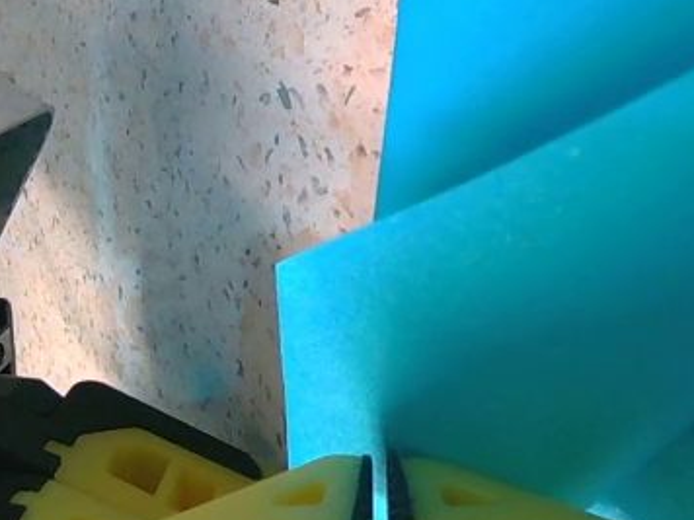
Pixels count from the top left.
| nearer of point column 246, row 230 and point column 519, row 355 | point column 519, row 355 |
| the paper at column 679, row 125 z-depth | 64mm |
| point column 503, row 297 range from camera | 79mm |
